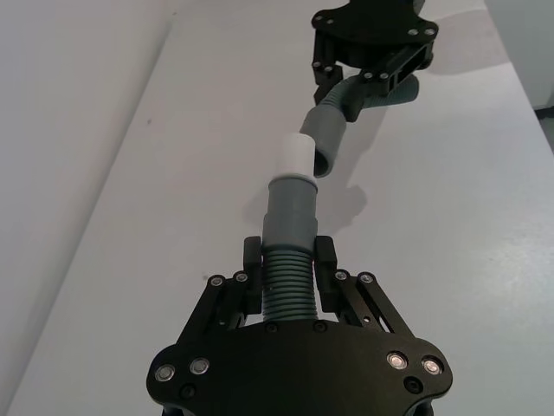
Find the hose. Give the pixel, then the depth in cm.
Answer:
(286,277), 14.8 cm

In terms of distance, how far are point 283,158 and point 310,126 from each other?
0.040 metres

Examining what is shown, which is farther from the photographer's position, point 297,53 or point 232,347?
point 297,53

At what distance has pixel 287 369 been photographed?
0.094 meters

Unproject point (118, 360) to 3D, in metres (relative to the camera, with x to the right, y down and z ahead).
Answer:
(-0.126, 0.120, 0.270)

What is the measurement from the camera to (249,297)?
141 mm

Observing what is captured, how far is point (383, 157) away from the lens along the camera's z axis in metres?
0.337

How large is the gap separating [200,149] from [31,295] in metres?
0.228

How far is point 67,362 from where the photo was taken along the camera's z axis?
0.905 ft

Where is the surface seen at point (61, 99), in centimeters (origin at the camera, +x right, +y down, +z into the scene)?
(-24.2, -12.4, 38.0)

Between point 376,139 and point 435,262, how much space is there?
0.143m

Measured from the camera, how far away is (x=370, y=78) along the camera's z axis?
0.716ft

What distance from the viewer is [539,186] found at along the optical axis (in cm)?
28.4

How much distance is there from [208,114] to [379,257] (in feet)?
0.931

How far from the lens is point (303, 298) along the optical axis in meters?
0.145

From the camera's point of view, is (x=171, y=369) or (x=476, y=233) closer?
(x=171, y=369)

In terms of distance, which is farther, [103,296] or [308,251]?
[103,296]

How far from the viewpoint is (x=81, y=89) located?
40.9 cm
